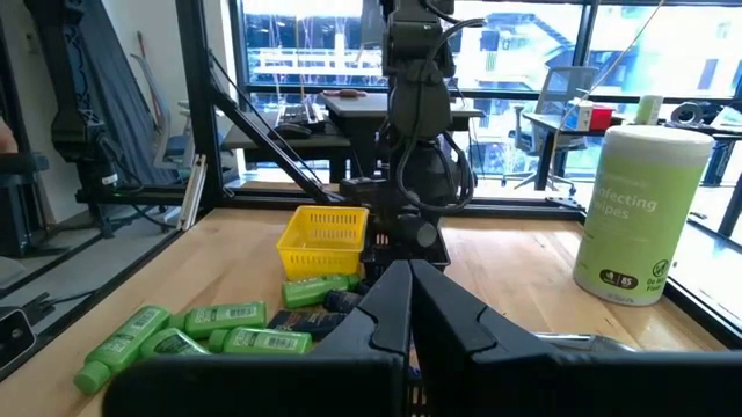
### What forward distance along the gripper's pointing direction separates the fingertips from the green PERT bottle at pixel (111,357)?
Around 17.1 centimeters to go.

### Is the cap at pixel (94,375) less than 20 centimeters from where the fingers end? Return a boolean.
false

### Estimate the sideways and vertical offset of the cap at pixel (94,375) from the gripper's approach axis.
It's 25.7 centimeters left and 19.3 centimeters down.

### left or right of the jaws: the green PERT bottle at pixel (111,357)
Looks like left.

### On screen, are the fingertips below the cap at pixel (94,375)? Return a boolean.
False.

